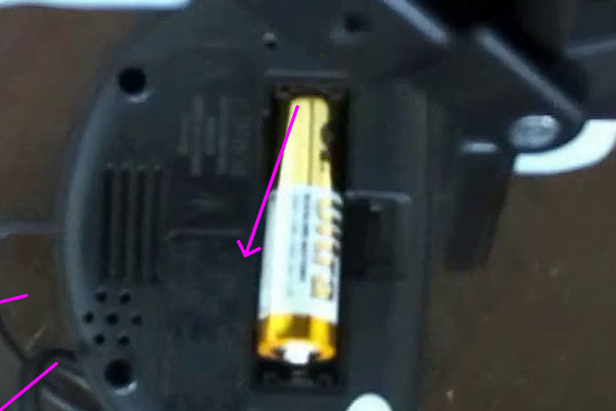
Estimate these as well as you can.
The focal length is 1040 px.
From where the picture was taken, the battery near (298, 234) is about 189 mm away.
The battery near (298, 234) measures 14 mm across.
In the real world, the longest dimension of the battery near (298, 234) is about 50 mm.
